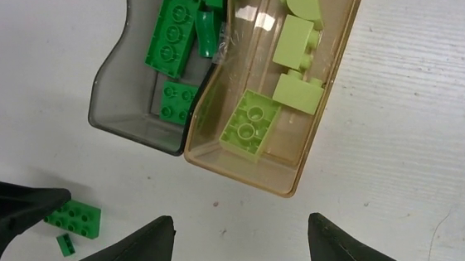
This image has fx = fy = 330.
For the joined smoky grey bin at pixel (126, 98) and the tiny dark green lego at pixel (65, 242), which is closer to the gripper's fingertips?
Answer:
joined smoky grey bin
Along the horizontal axis, is the end effector right of the lime yellow-green lego at pixel (295, 93)? Reply YES or NO.
Answer:
NO
Taking the lime yellow-green lego at pixel (295, 93) as the reference, is the tiny dark green lego at pixel (65, 242) closer or farther from the camera's point of view?
Answer:
farther
In the image, to move the tiny dark green lego at pixel (65, 242) to the lime yellow-green lego at pixel (295, 93), is the direction down or up?
Answer:
up
